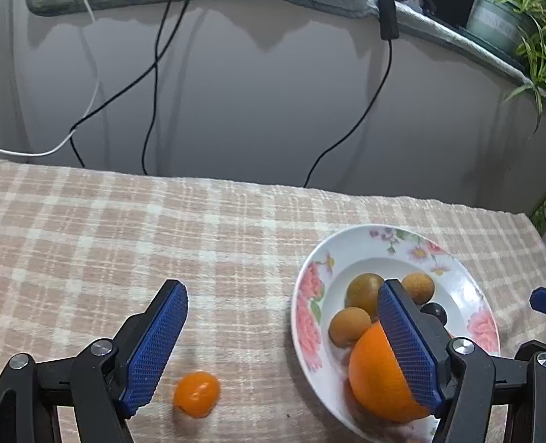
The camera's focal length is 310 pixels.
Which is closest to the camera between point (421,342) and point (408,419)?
Point (421,342).

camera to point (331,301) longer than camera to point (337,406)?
Yes.

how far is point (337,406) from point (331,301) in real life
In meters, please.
About 0.080 meters.

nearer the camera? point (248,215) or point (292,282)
Point (292,282).

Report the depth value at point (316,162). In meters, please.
About 0.484 meters.

